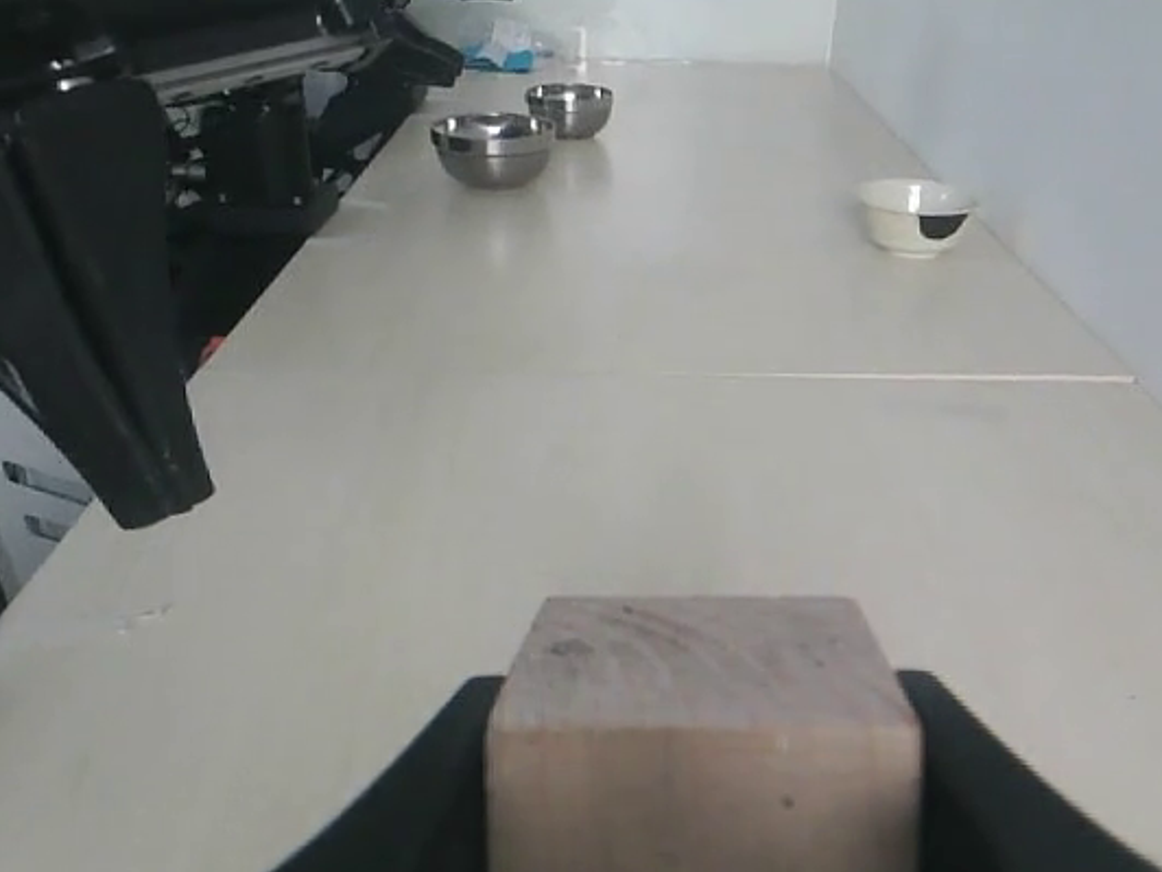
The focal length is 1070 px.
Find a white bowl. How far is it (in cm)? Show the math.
Pixel: (916, 217)
Edge pixels: (866, 218), (968, 218)
Size in the image = 968 - 866 = 102 px
Physical size: about 10.1 cm
Depth = focal length * physical size / size in the image = 1070 * 10.1 / 102 = 106.0 cm
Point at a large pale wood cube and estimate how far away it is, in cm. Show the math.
Pixel: (706, 768)
Edge pixels: (490, 809), (918, 809)
Size in the image = 918 - 490 = 428 px
Physical size: about 3.8 cm
Depth = focal length * physical size / size in the image = 1070 * 3.8 / 428 = 9.5 cm
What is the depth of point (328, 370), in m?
0.81
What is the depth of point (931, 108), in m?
1.36
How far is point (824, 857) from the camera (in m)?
0.08
